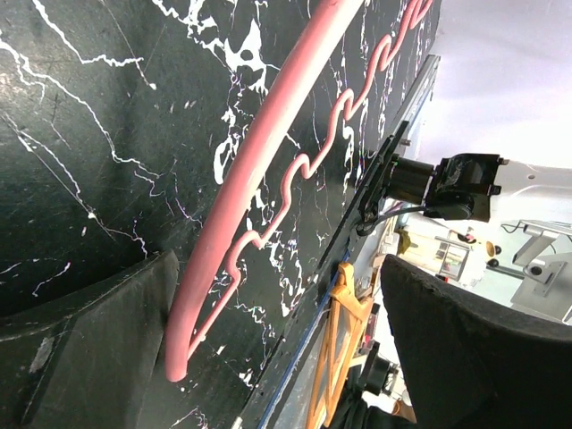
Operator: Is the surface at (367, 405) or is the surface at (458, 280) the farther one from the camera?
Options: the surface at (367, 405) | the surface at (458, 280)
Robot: the surface at (367, 405)
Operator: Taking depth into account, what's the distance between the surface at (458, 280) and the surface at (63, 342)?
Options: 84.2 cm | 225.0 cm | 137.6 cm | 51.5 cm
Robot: 84.2 cm
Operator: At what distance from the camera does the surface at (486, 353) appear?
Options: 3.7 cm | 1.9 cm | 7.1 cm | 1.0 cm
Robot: 7.1 cm
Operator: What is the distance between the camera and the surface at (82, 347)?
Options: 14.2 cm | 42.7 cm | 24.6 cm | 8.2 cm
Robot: 8.2 cm
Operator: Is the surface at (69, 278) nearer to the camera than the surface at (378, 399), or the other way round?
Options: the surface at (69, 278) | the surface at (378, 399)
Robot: the surface at (69, 278)
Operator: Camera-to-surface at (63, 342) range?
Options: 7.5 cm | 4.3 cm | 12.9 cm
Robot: 7.5 cm
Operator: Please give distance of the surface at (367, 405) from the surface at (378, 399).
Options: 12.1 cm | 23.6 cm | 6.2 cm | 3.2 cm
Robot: 6.2 cm
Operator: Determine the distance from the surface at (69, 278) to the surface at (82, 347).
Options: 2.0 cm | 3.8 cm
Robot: 3.8 cm
